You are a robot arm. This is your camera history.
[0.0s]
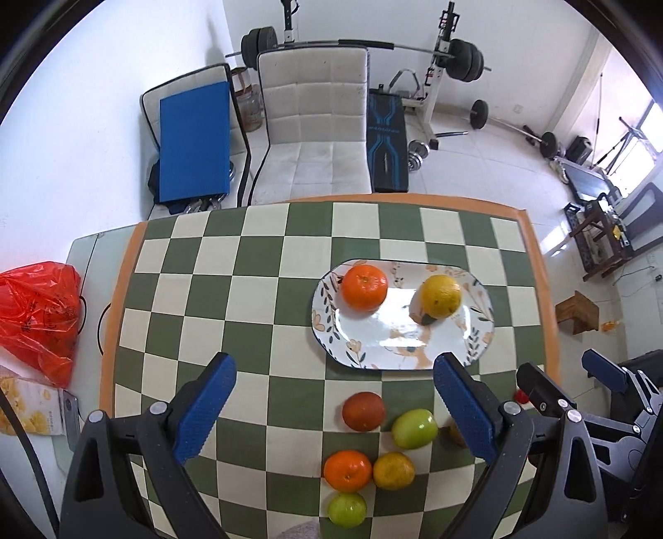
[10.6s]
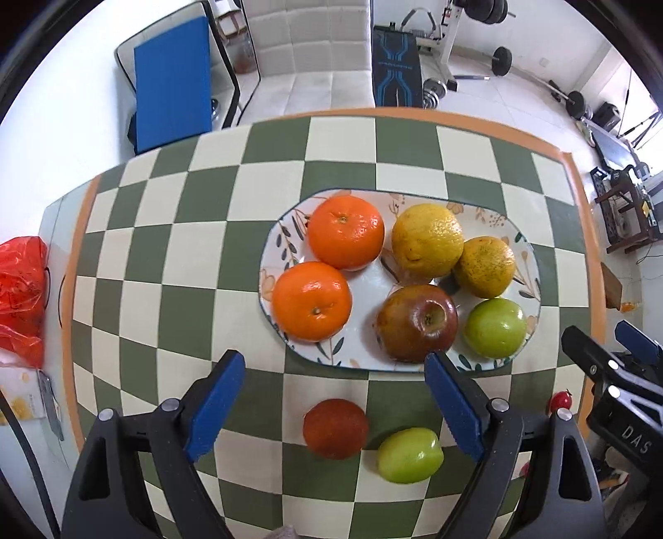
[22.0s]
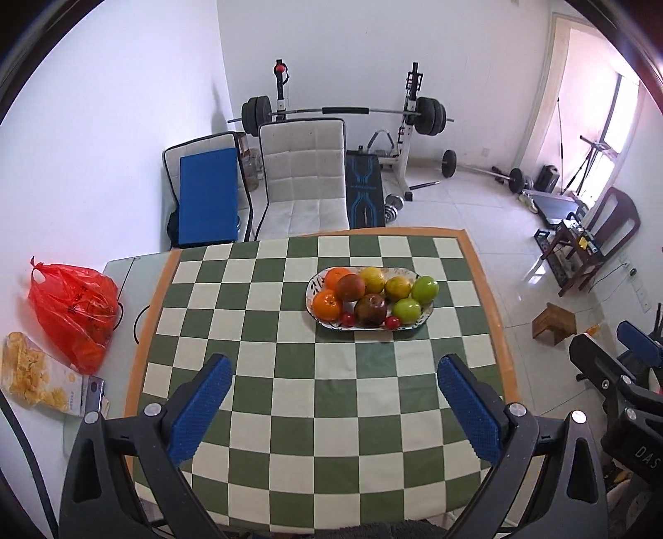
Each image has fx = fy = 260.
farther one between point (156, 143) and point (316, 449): point (156, 143)
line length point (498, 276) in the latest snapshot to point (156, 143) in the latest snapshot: 223.6 cm
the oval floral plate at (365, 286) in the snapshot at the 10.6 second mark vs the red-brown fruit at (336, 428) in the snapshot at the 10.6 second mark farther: the oval floral plate
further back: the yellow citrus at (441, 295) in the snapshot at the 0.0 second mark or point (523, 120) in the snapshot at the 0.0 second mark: point (523, 120) in the snapshot at the 0.0 second mark
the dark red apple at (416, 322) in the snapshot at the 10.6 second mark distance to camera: 16.9 cm
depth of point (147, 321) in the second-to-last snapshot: 24.9 cm
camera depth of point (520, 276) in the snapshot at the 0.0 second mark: 39.7 cm
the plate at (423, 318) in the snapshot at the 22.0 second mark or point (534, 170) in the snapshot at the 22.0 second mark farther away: point (534, 170) in the snapshot at the 22.0 second mark
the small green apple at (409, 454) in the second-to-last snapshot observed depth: 16.8 cm
